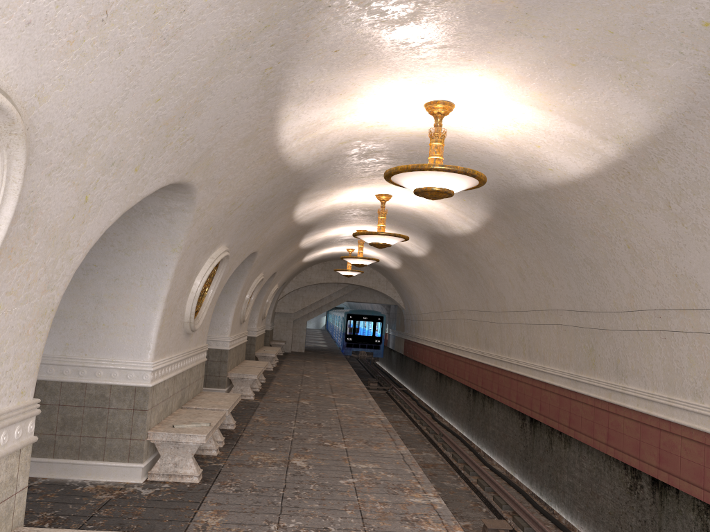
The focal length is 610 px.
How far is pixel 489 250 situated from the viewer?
1121cm

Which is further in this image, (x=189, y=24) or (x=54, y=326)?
(x=54, y=326)

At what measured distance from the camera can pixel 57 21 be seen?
2.33 meters

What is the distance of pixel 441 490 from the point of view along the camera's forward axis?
11.0m

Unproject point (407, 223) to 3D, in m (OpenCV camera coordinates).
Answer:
(1.14, -0.93, 13.36)

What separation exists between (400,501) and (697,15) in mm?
4961

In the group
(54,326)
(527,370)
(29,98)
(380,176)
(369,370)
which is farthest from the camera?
(369,370)

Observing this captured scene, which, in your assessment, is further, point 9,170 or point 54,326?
point 54,326

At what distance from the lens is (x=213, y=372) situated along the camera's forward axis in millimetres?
12288

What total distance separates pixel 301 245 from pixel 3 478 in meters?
12.5

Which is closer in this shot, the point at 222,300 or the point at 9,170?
the point at 9,170

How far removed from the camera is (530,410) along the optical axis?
1089 centimetres

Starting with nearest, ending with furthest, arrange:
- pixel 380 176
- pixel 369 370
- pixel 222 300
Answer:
pixel 380 176, pixel 222 300, pixel 369 370

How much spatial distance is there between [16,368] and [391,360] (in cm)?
2761

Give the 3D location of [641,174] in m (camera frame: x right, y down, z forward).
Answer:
(2.67, -0.85, 5.74)

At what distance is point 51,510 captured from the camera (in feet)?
17.4

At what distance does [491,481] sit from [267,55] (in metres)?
8.97

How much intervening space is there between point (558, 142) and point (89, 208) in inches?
179

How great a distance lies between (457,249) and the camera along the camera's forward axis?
12.9 meters

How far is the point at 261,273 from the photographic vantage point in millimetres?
14003

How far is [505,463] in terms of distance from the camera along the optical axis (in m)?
12.3

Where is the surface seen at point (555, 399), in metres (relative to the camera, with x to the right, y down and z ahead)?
(3.20, 2.13, 9.81)

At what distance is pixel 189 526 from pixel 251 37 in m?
3.94
